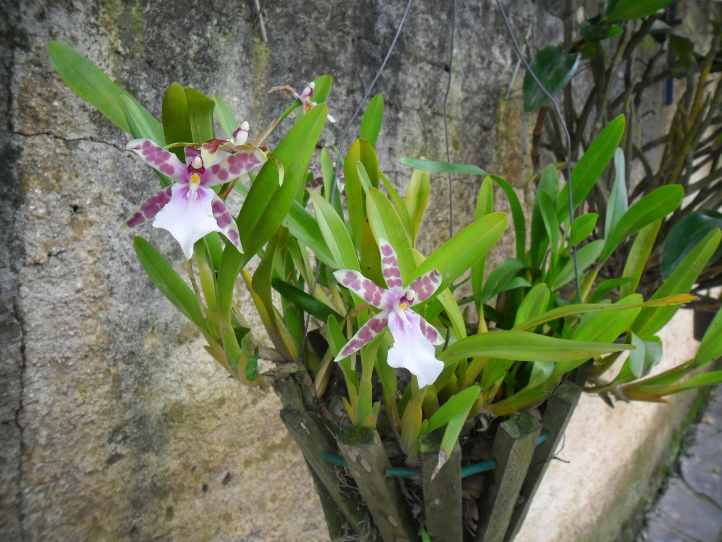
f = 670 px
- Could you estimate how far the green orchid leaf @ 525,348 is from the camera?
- 33.1 centimetres.
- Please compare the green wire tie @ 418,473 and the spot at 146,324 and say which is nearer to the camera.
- The green wire tie @ 418,473.
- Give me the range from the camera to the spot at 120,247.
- 48.4 centimetres.
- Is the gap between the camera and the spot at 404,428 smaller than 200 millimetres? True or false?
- False.
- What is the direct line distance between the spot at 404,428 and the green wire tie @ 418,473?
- 2.6 centimetres.
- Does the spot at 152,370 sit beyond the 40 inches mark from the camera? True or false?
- False.
